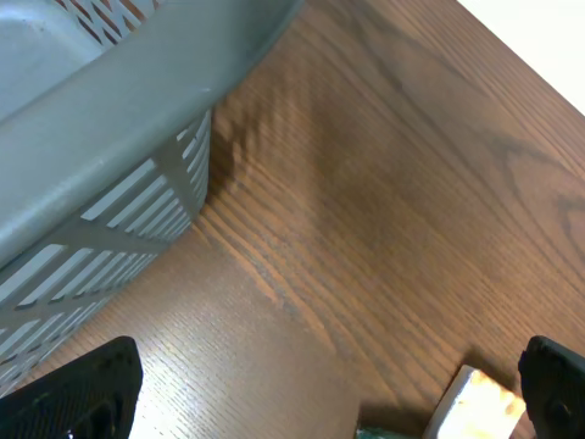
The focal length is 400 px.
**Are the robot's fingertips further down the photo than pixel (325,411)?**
No.

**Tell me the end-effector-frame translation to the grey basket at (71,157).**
About 5 cm to the left, 5 cm up and 0 cm forward.

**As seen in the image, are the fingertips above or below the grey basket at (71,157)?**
The fingertips appear below the grey basket at (71,157) in the image.

